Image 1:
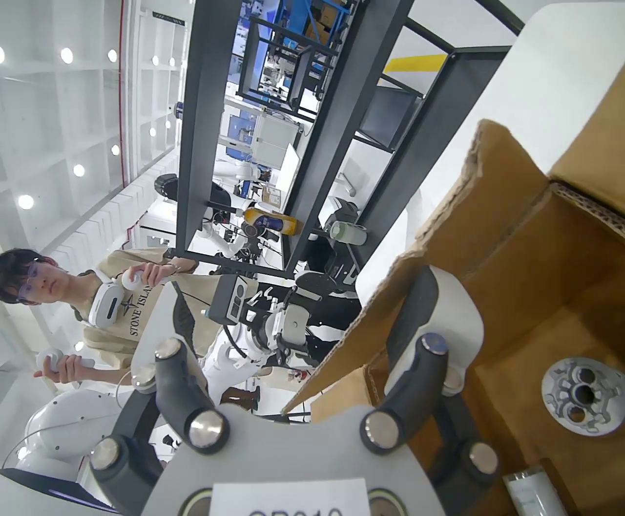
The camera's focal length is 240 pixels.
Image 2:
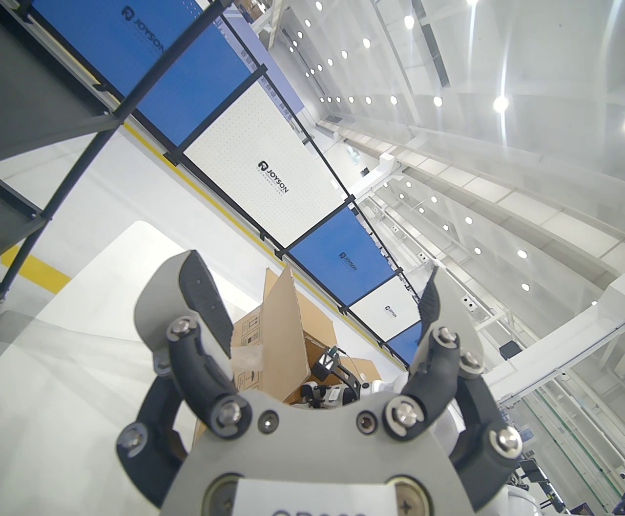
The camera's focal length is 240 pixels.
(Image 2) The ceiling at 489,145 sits 5.828 m from the camera.
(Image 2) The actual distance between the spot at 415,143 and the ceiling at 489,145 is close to 2.296 m.
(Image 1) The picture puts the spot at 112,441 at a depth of 0.063 m.
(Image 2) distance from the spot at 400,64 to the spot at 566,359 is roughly 8.537 m
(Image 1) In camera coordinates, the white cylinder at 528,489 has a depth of 0.185 m.
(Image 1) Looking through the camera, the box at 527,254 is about 0.155 m away.
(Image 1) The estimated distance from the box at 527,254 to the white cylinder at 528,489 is 0.220 m.
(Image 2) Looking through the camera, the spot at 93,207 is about 1.171 m away.
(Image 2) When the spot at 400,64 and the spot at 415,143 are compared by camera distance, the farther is the spot at 415,143.
